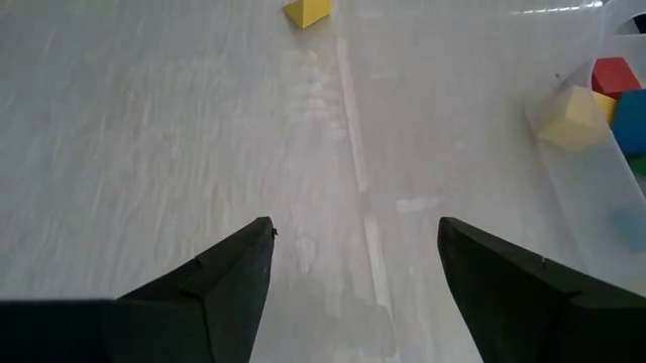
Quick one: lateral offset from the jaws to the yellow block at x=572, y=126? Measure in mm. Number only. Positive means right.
159

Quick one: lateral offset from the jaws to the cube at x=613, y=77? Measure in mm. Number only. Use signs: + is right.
196

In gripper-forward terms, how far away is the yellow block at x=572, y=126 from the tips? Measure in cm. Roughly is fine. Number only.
13

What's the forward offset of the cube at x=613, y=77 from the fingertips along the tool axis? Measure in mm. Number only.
148

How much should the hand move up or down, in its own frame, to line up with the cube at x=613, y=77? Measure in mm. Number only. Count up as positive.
44

